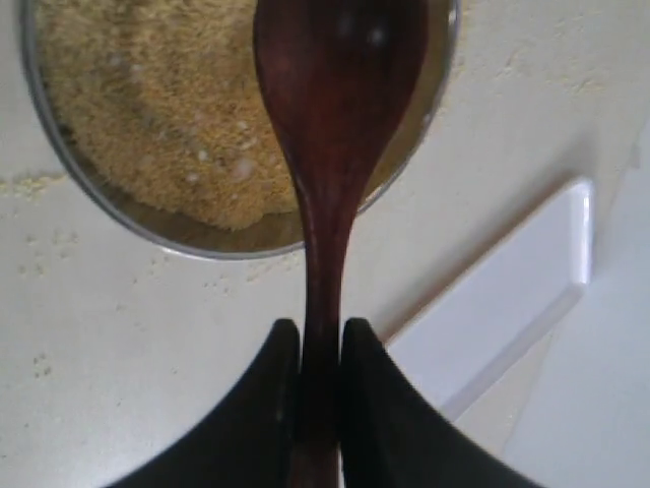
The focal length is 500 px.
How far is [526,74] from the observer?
0.321m

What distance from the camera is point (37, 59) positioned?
4.83 inches

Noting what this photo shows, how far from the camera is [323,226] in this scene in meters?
0.105

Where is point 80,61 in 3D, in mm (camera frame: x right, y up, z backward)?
(-63, 42, -132)

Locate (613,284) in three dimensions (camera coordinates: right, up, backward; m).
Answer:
(0.291, -0.062, -0.505)

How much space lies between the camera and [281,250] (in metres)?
0.181

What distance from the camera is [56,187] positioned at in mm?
191

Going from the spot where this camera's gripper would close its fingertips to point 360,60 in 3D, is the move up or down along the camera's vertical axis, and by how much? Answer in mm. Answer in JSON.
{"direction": "up", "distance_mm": 66}

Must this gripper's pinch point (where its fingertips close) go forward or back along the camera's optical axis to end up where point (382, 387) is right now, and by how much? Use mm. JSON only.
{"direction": "back", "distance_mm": 31}

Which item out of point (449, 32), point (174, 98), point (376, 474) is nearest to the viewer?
point (376, 474)

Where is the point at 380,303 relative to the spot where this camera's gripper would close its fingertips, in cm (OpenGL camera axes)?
(4.0, -2.4, -22.7)

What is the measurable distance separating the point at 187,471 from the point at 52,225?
163mm

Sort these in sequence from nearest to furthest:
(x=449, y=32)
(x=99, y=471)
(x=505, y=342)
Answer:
(x=449, y=32), (x=99, y=471), (x=505, y=342)

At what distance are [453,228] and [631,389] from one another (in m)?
0.316

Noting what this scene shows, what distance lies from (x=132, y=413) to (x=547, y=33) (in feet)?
1.081

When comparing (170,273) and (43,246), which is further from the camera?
(170,273)

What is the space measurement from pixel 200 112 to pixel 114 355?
5.56 inches

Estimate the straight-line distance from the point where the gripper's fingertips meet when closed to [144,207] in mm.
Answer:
75

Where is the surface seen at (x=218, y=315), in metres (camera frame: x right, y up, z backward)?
(-0.056, -0.050, -0.268)

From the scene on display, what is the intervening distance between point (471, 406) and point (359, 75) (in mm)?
511

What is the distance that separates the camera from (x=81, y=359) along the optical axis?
233 mm

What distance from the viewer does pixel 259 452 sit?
6.8cm

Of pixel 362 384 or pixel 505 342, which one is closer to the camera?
pixel 362 384

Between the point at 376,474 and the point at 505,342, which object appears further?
the point at 505,342

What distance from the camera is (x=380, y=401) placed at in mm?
84

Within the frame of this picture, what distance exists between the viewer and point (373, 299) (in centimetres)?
34.0

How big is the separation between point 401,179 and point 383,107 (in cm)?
19.6
